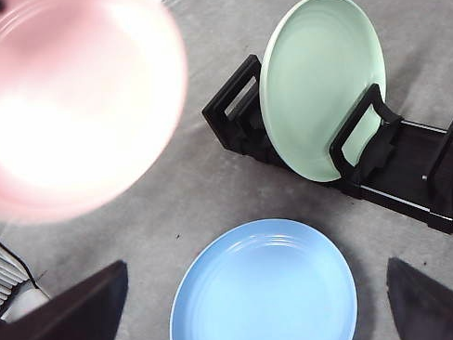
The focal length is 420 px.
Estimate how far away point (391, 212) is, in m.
0.464
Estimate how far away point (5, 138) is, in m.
0.300
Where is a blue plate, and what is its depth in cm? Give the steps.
Location: (264, 307)
Opposite edges: (172, 307), (356, 307)
Apparent span = 356 - 172 = 184 px
Actual span ≈ 19.2 cm
Distance = focal length · actual span / apparent span = 420 · 19.2 / 184 = 43.8 cm
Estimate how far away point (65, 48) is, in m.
0.314
